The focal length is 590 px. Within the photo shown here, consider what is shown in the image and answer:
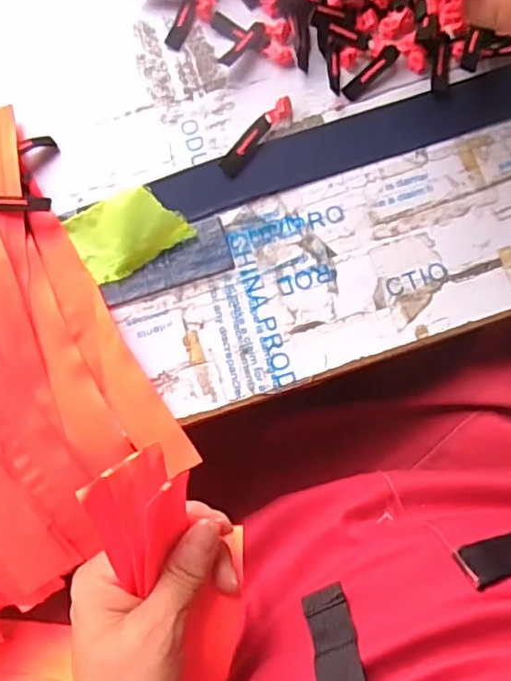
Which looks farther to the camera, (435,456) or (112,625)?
(435,456)

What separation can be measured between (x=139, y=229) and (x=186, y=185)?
2.01 inches

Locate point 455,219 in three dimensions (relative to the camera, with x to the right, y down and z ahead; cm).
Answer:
(13.7, -8.3, 40.7)

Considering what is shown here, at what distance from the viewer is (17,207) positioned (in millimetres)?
398

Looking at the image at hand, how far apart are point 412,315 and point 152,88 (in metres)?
0.248

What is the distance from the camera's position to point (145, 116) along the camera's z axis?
426mm

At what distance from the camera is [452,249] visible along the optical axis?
40.4 cm

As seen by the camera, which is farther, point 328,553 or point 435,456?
point 435,456

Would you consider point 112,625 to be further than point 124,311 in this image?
No

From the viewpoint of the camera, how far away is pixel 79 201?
1.357 ft

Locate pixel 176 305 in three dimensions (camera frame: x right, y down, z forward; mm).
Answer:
(-54, -24, 402)

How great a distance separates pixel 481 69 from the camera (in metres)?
0.421

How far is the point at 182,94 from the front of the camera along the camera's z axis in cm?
42.8

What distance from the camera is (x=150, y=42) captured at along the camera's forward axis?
435 millimetres

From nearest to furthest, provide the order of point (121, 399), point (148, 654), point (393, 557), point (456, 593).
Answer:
point (148, 654) → point (456, 593) → point (393, 557) → point (121, 399)

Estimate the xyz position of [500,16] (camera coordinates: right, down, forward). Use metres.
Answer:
(0.135, -0.179, 0.329)

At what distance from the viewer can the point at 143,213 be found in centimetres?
38.6

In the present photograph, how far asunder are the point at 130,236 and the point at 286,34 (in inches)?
7.39

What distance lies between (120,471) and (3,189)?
228 millimetres

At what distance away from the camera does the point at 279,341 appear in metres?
0.396

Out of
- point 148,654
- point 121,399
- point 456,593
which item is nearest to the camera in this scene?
point 148,654

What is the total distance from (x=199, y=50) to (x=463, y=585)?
1.286 feet

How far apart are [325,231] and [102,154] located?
0.553 feet
